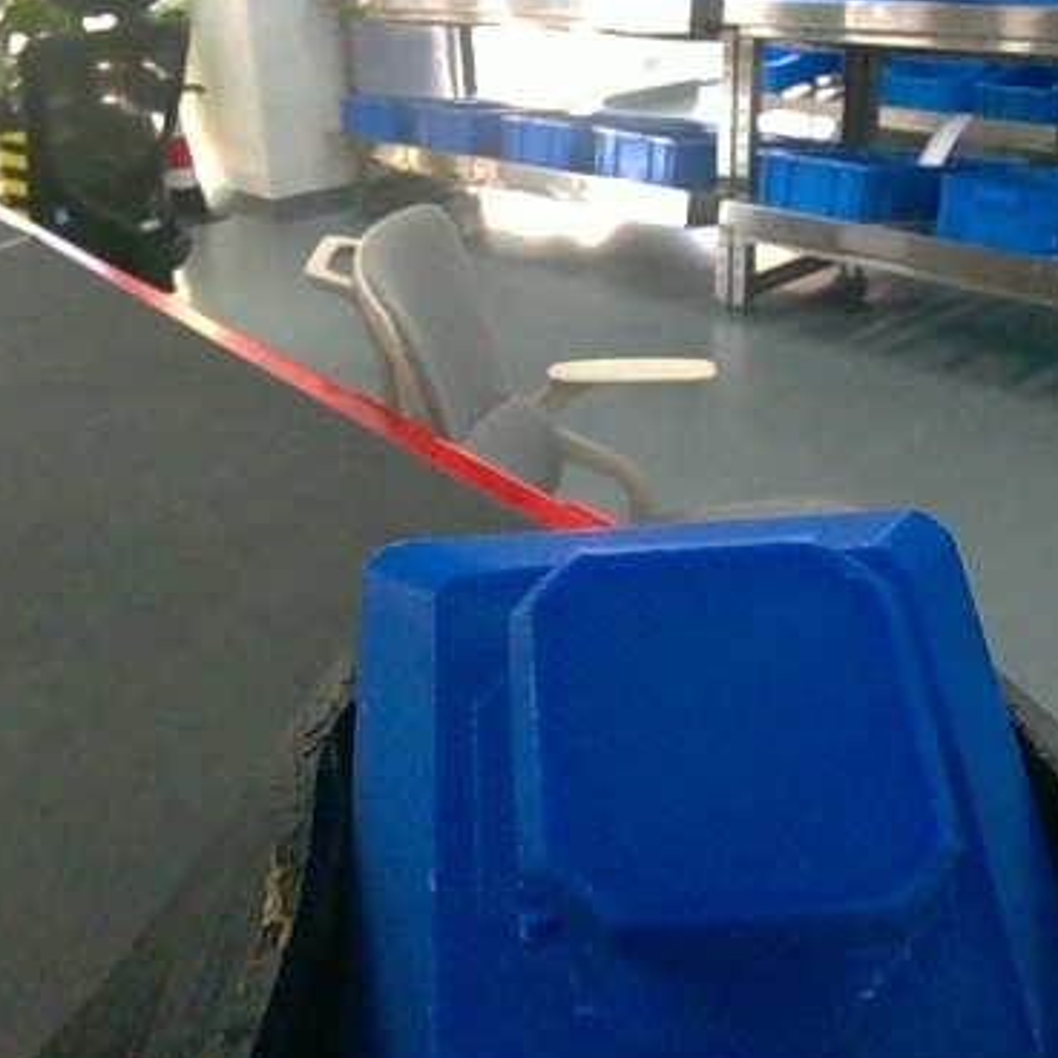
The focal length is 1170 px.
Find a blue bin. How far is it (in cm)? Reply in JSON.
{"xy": [691, 840], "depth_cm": 6.7}
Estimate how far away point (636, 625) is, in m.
0.07
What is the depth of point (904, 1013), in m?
0.07
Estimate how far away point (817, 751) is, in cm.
7.0
